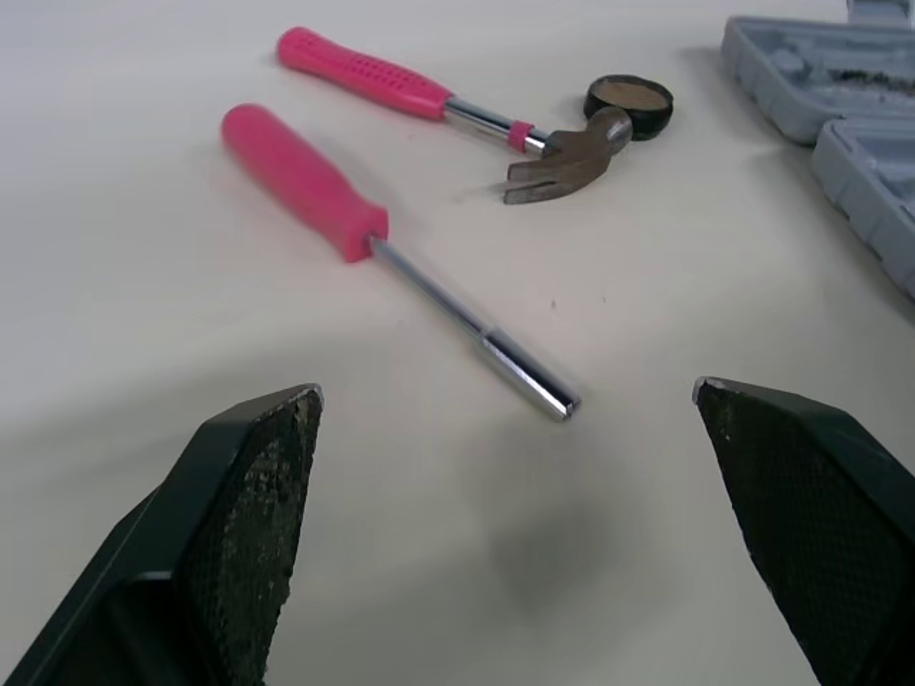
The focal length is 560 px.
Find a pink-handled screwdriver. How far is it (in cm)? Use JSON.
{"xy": [308, 182], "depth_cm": 17.5}
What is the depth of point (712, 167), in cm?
22.5
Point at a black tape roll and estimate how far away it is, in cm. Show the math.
Location: (629, 99)
Endpoints: (591, 85), (666, 122)
Apparent size = sqrt((666 - 591)^2 + (122 - 85)^2) = 84 px
Real size ≈ 3.8 cm
Distance from the camera = focal length * real size / apparent size = 560 * 3.8 / 84 = 25.3 cm
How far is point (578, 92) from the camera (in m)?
0.25
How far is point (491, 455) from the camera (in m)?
0.13
